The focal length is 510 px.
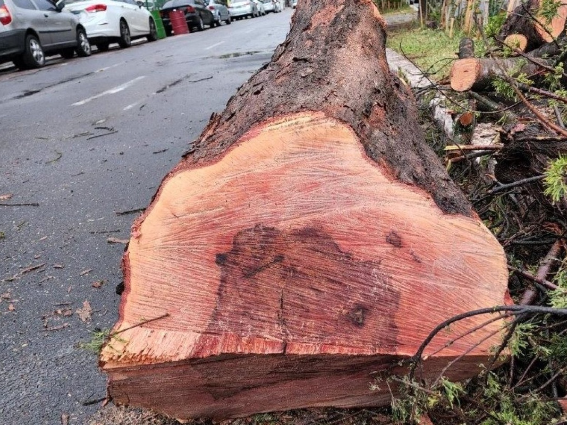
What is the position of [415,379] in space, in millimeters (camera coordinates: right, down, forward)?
(376, 473, 1438)

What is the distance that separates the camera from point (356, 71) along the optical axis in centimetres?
210

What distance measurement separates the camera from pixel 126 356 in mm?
1345

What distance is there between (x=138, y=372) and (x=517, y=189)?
5.40 ft

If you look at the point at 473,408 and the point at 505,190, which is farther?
the point at 505,190

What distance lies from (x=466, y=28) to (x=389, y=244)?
703cm

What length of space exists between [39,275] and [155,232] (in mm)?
1347

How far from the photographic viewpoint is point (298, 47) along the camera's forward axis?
237 cm

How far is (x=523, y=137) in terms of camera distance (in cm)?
199

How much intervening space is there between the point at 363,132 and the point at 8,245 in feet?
7.12

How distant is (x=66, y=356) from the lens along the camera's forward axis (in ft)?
6.54

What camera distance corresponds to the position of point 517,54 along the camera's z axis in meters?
2.10

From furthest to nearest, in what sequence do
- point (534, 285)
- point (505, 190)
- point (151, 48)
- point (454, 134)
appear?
point (151, 48) → point (454, 134) → point (505, 190) → point (534, 285)

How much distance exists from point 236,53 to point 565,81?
313 inches

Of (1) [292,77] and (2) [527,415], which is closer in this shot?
(2) [527,415]

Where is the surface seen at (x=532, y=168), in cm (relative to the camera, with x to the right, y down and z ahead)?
(98, -18, 199)

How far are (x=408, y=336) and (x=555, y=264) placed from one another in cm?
80

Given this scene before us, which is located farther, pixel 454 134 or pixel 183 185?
pixel 454 134

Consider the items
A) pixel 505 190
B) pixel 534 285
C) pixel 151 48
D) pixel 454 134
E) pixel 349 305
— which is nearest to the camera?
pixel 349 305

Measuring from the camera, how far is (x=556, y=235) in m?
1.90

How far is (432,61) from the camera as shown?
5729mm

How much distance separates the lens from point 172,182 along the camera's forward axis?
1560 millimetres

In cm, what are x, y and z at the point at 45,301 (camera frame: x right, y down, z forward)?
(-109, 41, 234)
